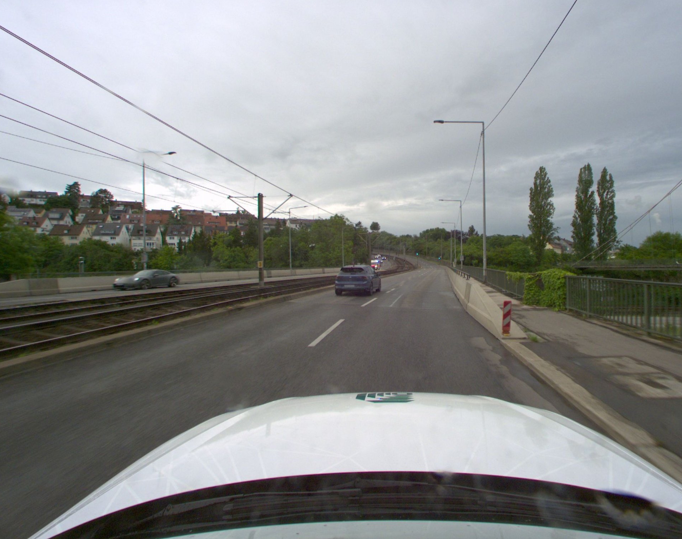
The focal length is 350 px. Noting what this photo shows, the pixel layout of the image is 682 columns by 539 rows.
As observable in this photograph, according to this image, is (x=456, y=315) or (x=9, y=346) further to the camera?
(x=456, y=315)

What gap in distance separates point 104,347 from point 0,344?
270 centimetres

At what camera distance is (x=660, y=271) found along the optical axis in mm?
71133

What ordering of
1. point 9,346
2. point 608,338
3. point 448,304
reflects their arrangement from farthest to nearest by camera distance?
point 448,304, point 9,346, point 608,338

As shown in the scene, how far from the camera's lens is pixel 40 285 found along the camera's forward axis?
847 inches

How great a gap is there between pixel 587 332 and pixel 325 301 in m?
9.28

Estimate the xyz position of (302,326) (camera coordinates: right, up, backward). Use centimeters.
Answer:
(-85, -133, -847)

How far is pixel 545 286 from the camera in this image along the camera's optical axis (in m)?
10.8

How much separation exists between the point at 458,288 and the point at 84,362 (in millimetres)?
13498

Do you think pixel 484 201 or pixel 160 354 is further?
pixel 484 201

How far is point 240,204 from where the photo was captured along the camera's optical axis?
2261 cm

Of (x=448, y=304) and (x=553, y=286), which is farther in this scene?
(x=448, y=304)

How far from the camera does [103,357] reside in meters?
5.91

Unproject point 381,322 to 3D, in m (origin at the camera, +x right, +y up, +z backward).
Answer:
(1.08, -1.33, -8.82)

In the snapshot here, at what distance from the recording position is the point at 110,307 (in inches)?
492

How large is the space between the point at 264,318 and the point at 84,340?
3.69 m

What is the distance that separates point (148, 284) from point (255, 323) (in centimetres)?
1869

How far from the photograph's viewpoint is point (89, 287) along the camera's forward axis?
79.0ft

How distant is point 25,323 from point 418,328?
30.2 feet

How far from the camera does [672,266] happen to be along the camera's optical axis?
60.2m

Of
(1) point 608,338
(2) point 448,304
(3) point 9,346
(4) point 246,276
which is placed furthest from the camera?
(4) point 246,276

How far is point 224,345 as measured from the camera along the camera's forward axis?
21.7ft

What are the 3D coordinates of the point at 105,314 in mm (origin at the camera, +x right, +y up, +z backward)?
(-6439, -1230, -10494)
